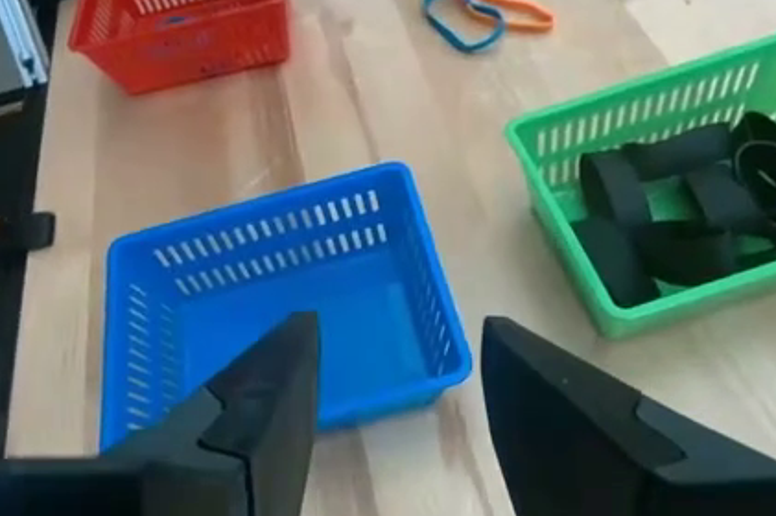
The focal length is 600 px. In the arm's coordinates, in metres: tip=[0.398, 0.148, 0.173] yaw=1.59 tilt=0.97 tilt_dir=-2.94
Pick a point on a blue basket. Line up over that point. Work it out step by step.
Blue basket: at (282, 295)
Going straight down, the gripper lands at: (480, 504)
Gap right in the image ~ -0.091 m
Gap up in the image ~ 0.107 m
Image right, in the arm's axes = (cos(yaw), sin(yaw)) = (cos(1.59), sin(1.59)) = (-0.019, 1.000)
Image up, in the arm's axes = (-sin(yaw), cos(yaw)) = (-1.000, -0.019)
Move = gap right * image right + gap up * image up = -0.091 * (-0.019, 1.000) + 0.107 * (-1.000, -0.019) = (-0.105, -0.093) m
Goal = tip + move = (0.398, 0.148) + (-0.105, -0.093) = (0.293, 0.055) m
Distance to move = sqrt((-0.105)**2 + (-0.093)**2) = 0.140 m
Lined up already (within 0.02 m)? 0.140 >= 0.02, so no
